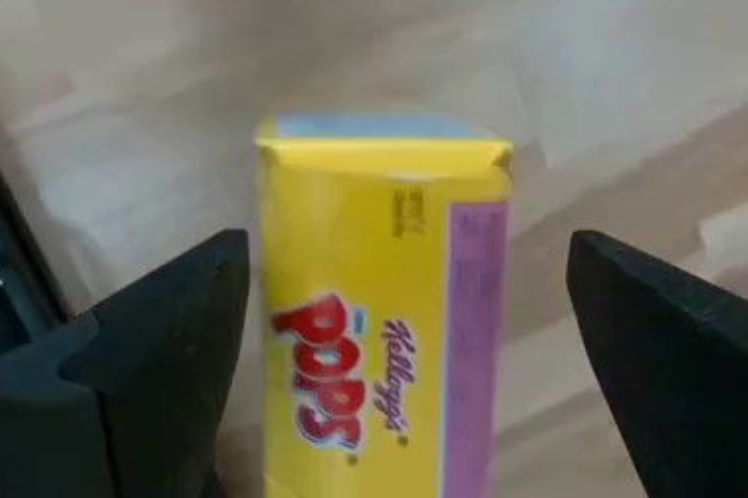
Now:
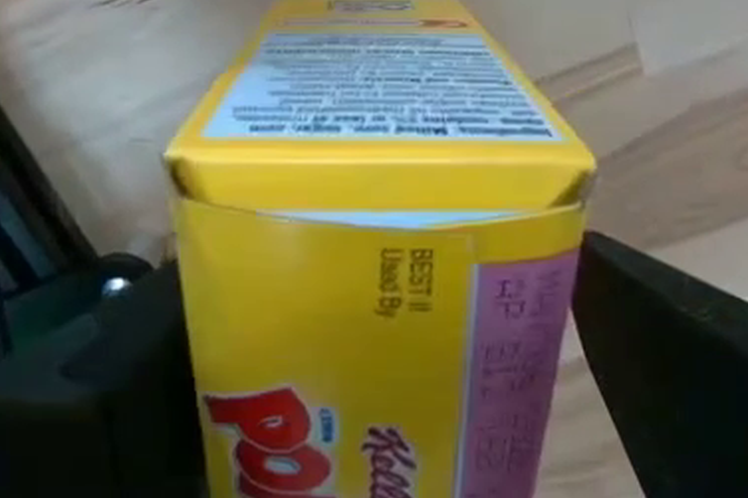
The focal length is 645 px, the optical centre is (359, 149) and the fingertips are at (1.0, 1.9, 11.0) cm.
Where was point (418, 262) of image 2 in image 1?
[414, 200]
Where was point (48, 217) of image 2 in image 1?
[51, 300]
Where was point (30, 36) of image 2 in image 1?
[49, 136]
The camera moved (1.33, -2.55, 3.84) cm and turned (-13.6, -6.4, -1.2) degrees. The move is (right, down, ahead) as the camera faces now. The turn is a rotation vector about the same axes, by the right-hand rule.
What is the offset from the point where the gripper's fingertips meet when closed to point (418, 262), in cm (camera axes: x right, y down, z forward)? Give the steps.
In image 1: (414, 200)
Lens distortion: small
Without the rotation = (414, 200) rotated by (13.6, 6.4, 1.2) degrees = (489, 47)
Disparity in y = 47 − 262 = -215 px
Pixels from centre = 47 − 149 = -102 px
Depth = (focal length × move down − pixels from centre × move ahead) / disparity = (645 × (-2.55) − (-102) × 3.84) / (-215) = (-1644.75 − (-391.68)) / (-215) = -1253.07 / (-215) = 5.8 cm
Right of the camera = (x − centre x) × depth / focal length = (418 − 359) × 5.8 / 645 = 0.5 cm
Down from the camera = (y − centre y) × depth / focal length = (262 − 149) × 5.8 / 645 = 1.0 cm
From the fingertips = (right, down, depth) − fingertips = (0.5, 1.0, 5.8) − (1.0, 1.9, 11.0) = (-0.5, -0.9, -5.2) cm
If I closed now, would that point be between the fingertips? no
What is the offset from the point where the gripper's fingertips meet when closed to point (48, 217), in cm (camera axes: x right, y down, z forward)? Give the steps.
In image 1: (51, 300)
Lens distortion: small
Without the rotation = (51, 300) rotated by (13.6, 6.4, 1.2) degrees = (141, 136)
Disparity in x = 141 − 48 = 93 px
Pixels from centre = 141 − 359 = -218 px
Depth = (focal length × move right − pixels from centre × move ahead) / disparity = (645 × 1.33 − (-218) × 3.84) / 93 = (857.85 − (-837.12)) / 93 = 1694.97 / 93 = 18.2 cm
Right of the camera = (x − centre x) × depth / focal length = (48 − 359) × 18.2 / 645 = -8.8 cm
Down from the camera = (y − centre y) × depth / focal length = (217 − 149) × 18.2 / 645 = 1.9 cm
From the fingertips = (right, down, depth) − fingertips = (-8.8, 1.9, 18.2) − (1.0, 1.9, 11.0) = (-9.8, 0.0, 7.2) cm
If I closed now, would that point be between the fingertips? no
